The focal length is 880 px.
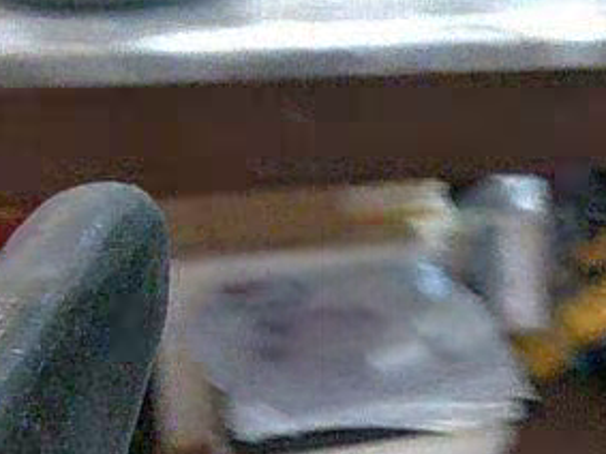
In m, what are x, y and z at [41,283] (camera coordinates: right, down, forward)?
(-0.022, 0.005, 0.078)

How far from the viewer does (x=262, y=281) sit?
1007 mm

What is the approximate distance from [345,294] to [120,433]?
90.3 cm

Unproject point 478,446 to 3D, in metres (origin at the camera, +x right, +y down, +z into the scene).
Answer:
(0.183, 0.229, 0.908)

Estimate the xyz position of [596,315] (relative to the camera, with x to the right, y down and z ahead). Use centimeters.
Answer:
(33.1, 10.1, 96.3)

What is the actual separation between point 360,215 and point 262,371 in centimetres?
25.7

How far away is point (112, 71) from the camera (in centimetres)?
39.1

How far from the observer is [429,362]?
35.53 inches

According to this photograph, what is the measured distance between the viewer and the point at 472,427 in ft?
2.91

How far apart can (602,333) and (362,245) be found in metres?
0.30

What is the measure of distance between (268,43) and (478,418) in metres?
0.59

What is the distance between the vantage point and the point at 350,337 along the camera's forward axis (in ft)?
3.05

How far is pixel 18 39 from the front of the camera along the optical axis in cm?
39.6

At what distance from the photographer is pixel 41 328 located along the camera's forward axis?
73 millimetres

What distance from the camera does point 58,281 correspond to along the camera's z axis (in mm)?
79

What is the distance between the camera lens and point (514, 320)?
981 mm
